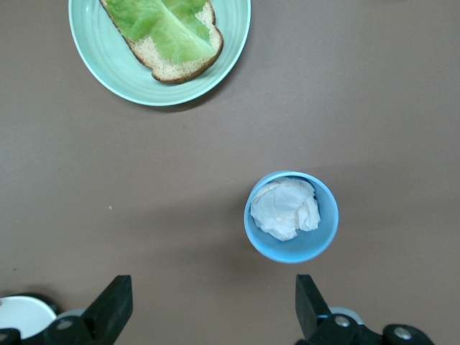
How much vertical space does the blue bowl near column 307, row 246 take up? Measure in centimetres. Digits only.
9.8
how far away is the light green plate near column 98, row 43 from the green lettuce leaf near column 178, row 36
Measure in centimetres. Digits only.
11.1
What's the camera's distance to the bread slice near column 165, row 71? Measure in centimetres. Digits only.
31.2
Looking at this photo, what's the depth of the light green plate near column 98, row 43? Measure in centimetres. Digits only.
31.9
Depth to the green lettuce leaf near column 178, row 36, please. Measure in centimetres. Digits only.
27.5
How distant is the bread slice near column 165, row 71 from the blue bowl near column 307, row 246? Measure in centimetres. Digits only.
23.9
